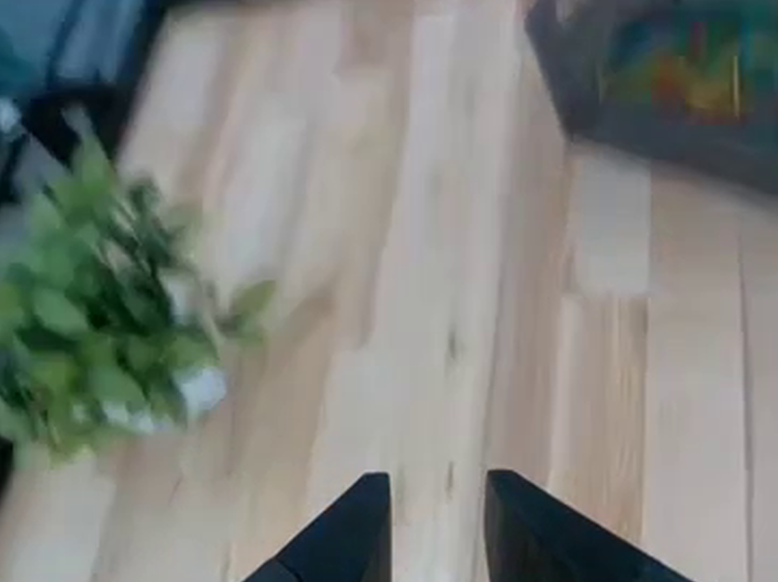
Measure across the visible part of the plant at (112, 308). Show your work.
Actual size ≈ 14.3 cm
Edges: (4, 436), (187, 221)
Apparent size = √((187 − 4)² + (436 − 221)²) = 282 px
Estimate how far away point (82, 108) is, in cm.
57.5
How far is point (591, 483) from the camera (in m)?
0.340
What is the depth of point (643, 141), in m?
0.379
